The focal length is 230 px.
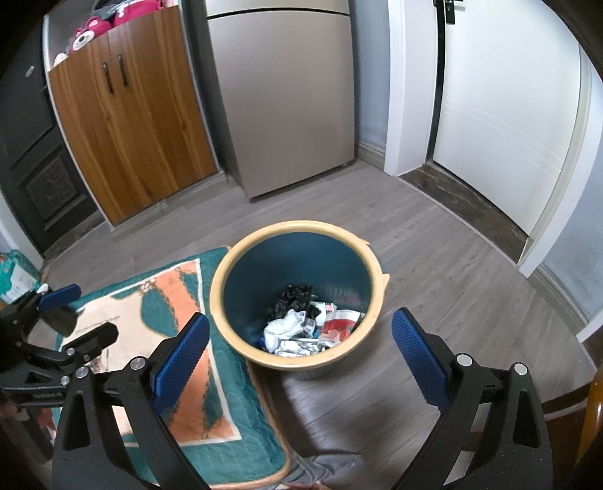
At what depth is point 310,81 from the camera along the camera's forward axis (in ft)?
2.312

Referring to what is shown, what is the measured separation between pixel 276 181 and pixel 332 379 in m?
0.754

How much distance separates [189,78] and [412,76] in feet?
2.925

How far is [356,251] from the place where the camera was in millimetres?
373

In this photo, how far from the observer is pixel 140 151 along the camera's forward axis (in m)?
0.722

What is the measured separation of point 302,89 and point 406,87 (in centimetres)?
42.2

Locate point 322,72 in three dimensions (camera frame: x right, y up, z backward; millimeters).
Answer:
(77, 675, -697)

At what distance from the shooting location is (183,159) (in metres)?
0.865

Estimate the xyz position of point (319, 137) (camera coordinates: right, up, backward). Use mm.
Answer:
(71, 464, -888)

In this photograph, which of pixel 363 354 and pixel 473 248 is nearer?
pixel 363 354

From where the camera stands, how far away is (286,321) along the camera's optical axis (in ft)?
1.420

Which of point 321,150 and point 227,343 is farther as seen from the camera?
point 321,150

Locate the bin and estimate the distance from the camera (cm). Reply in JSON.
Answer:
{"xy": [241, 343], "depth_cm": 27.3}

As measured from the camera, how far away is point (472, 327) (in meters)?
0.487

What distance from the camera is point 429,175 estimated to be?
3.302 feet

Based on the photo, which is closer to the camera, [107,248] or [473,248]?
[473,248]

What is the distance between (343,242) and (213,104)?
756 mm

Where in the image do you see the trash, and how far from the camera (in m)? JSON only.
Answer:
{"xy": [298, 328], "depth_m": 0.425}

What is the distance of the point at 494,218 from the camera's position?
76.1 cm
